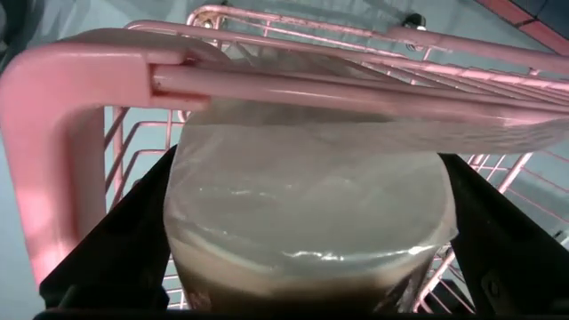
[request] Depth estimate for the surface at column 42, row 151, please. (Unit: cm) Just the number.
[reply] 7.1
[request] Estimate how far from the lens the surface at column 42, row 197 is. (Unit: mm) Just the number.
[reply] 77
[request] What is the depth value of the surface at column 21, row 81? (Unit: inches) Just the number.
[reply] 2.5
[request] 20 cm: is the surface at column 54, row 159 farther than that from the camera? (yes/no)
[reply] No
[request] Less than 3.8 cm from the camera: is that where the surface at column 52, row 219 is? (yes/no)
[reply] No
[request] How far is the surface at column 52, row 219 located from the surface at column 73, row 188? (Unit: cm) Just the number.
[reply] 1.0
